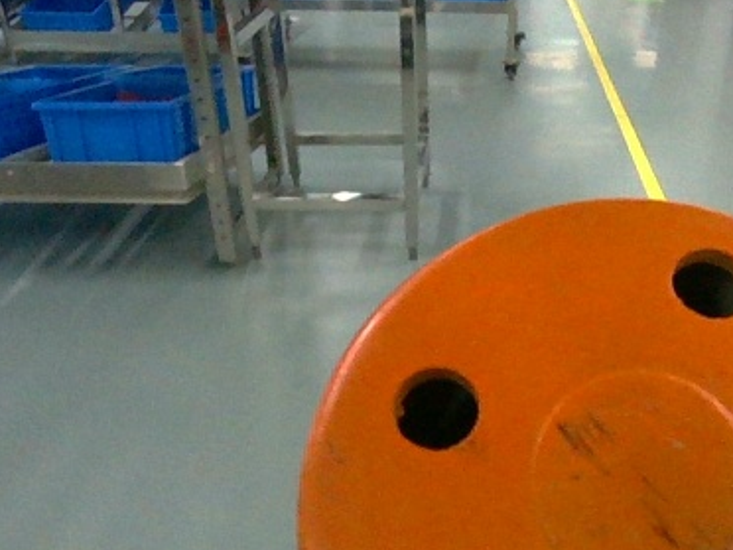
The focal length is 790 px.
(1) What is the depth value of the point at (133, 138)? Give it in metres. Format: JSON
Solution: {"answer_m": 2.102}
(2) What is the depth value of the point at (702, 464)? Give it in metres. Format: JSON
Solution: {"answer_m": 0.076}
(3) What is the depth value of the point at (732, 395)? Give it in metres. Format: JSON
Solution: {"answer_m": 0.077}
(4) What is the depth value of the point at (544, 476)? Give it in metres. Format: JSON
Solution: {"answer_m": 0.078}
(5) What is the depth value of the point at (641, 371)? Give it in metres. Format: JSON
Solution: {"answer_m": 0.080}
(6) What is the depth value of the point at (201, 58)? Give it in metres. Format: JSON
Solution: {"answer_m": 2.058}
